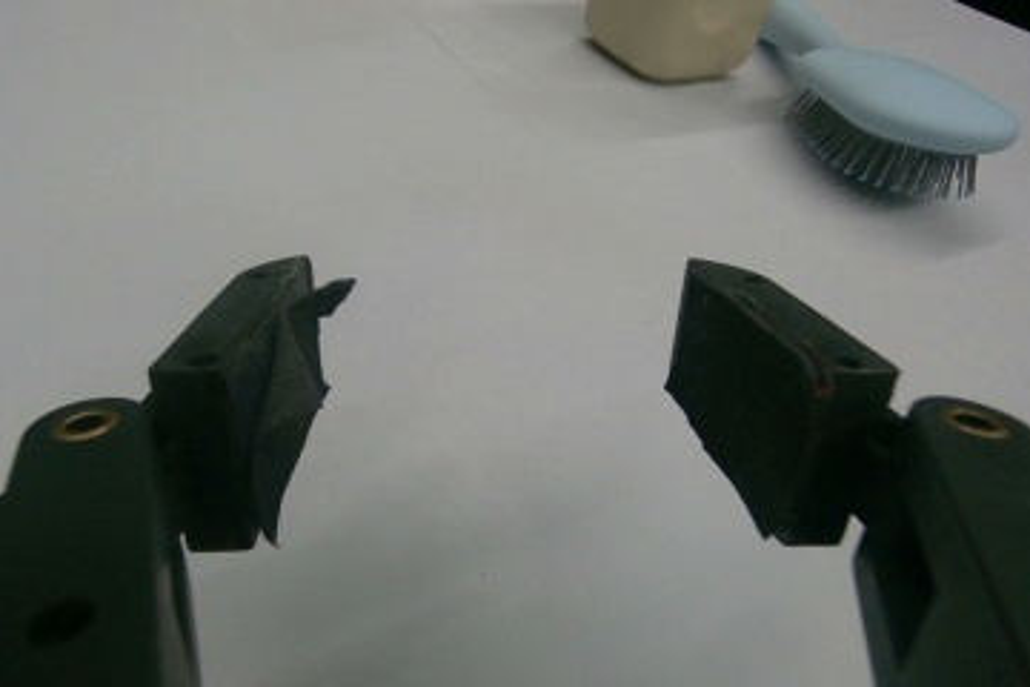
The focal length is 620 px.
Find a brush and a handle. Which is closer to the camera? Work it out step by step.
Brush: pixel (888, 118), depth ~ 25.7 cm
Handle: pixel (796, 30), depth ~ 36.0 cm
Depths: 25.7 < 36.0
Closer to the camera: brush
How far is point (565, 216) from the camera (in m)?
0.239
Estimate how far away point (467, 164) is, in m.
0.256
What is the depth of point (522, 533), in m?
0.144
